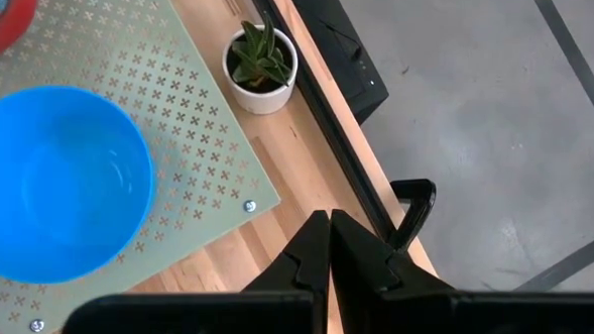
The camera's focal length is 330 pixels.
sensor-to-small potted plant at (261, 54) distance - 12.6 inches
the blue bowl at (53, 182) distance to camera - 9.4 inches
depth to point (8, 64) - 9.7 inches
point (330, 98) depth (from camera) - 15.5 inches
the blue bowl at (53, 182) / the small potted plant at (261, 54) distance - 8.0 inches
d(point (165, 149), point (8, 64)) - 5.3 inches
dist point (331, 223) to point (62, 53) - 10.6 inches
